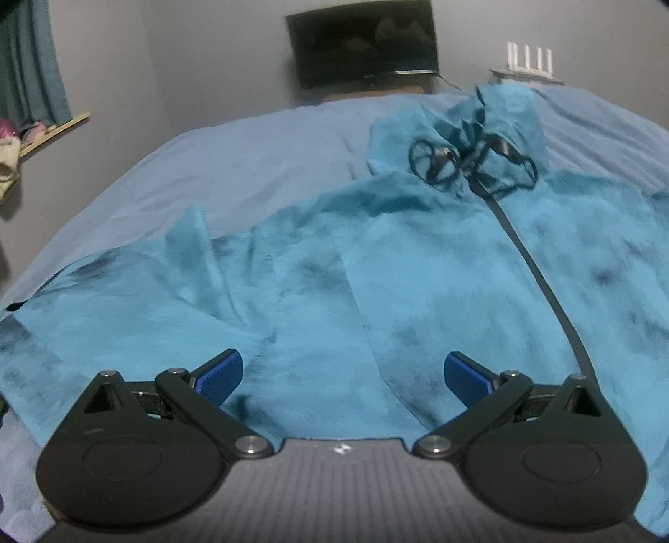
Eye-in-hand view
Relative to the camera, pixel (330, 210) sits at a depth of 347 millimetres.
Relative to the camera, pixel (255, 108) sits at a depth of 1707 millimetres.
Relative to the camera, pixel (328, 79) sits at a depth of 1436 millimetres.
Relative to the camera, pixel (302, 312) sits at a depth of 253 millimetres.
Relative to the camera, pixel (483, 169) sits at a depth of 368 millimetres.
Relative to the camera, pixel (289, 328) sits at a depth of 237 millimetres.
The real-world distance between pixel (328, 79) and pixel (288, 210) is approximately 1480 millimetres.
In camera coordinates, pixel (288, 210) has a depth of 353 millimetres.
